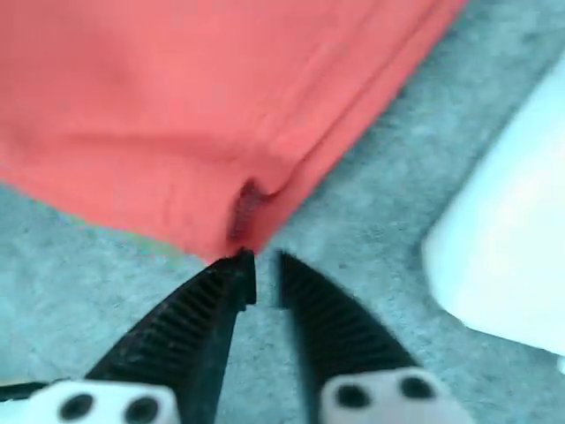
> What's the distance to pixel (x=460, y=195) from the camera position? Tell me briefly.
About 0.147 meters.
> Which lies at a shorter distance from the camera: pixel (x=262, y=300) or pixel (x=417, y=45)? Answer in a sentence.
I'd say pixel (x=417, y=45).
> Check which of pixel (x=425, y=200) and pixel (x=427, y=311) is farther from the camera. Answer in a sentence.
I think pixel (x=427, y=311).
